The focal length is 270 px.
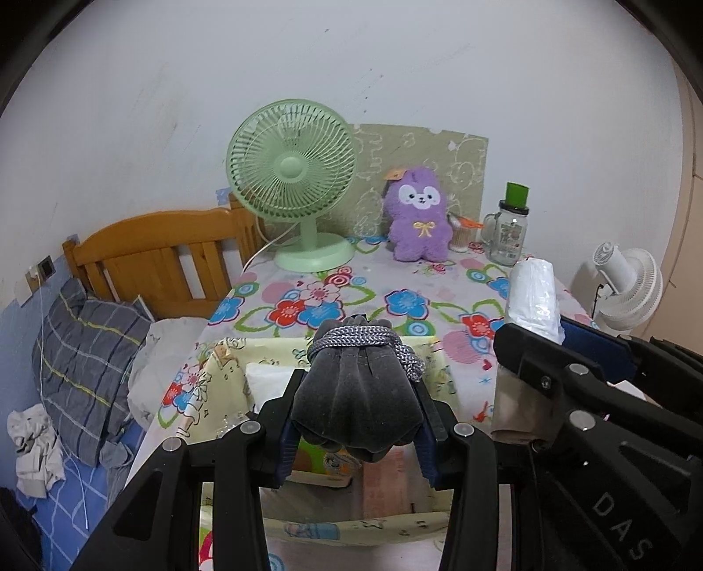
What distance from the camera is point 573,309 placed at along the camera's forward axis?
40.7cm

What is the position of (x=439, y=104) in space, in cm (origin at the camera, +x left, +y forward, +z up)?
(-19.5, 46.8, 46.4)

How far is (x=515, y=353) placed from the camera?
0.097 metres

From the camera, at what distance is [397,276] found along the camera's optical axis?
501mm

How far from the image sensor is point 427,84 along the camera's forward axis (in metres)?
0.440

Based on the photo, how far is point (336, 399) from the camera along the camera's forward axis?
90 millimetres

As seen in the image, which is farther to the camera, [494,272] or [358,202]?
[358,202]

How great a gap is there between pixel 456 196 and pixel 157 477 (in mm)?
711

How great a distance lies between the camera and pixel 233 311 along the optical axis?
1.378ft

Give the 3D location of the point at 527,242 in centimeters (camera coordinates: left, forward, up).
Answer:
(-50.6, 65.5, 18.8)

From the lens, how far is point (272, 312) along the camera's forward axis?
1.373 feet

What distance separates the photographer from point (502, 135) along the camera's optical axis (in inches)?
19.39

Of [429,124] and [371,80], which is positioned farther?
[429,124]

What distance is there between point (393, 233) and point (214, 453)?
1.743 feet

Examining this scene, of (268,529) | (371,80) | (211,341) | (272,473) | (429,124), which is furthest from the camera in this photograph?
(429,124)

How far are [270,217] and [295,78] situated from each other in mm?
358

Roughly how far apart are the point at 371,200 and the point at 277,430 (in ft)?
2.030

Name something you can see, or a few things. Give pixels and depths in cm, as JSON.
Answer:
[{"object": "dark grey pouch", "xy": [356, 395], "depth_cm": 9.2}]
